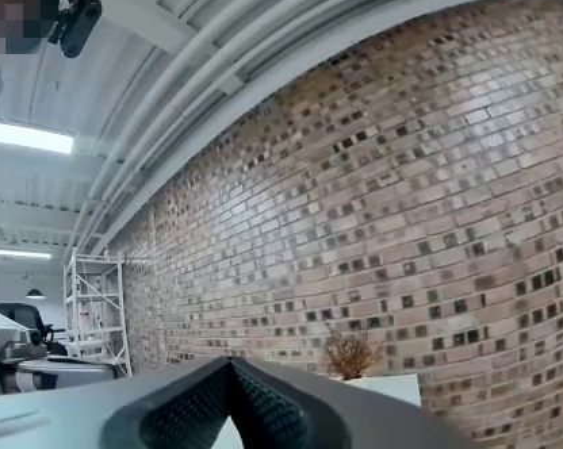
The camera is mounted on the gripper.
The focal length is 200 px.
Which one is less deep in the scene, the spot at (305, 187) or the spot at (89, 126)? The spot at (305, 187) is nearer the lens.
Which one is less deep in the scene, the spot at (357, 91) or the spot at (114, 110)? The spot at (357, 91) is nearer the lens.
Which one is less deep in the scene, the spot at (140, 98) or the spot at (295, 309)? The spot at (295, 309) is nearer the lens.
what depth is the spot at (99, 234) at Depth: 2.74 metres.
